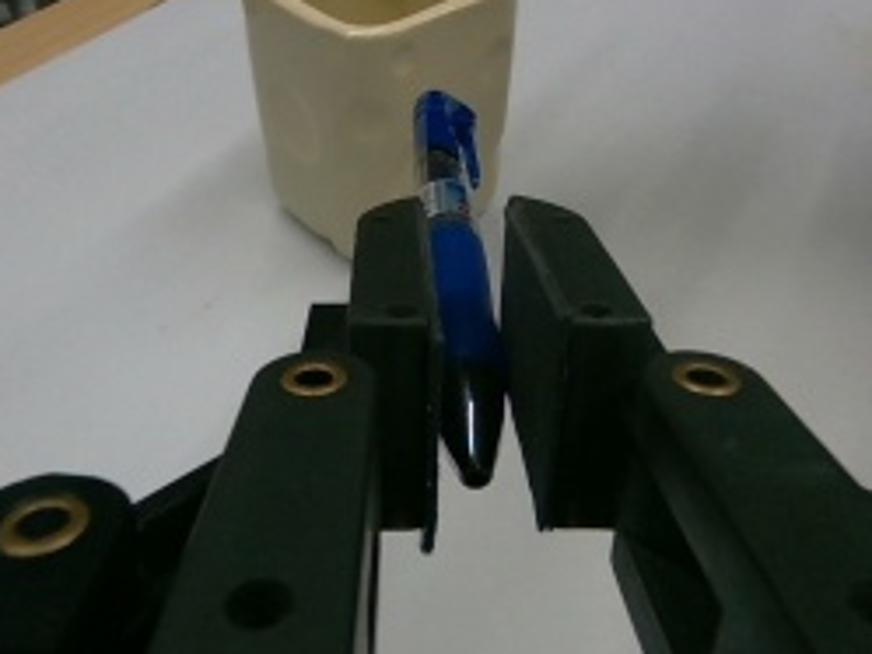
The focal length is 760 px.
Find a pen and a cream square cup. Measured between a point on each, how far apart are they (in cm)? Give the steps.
Pen: pixel (474, 368), depth ~ 9.6 cm
Cream square cup: pixel (379, 1), depth ~ 31.8 cm
Difference across the image ~ 13.5 cm
Depth difference = 31.8 - 9.6 = 22.2 cm
Total distance = sqrt(difference across the image**2 + depth difference**2) = sqrt(13.5**2 + 22.2**2) = 26.0 cm
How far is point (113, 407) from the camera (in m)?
0.271
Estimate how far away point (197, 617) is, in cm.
4.9
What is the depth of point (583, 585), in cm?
22.5
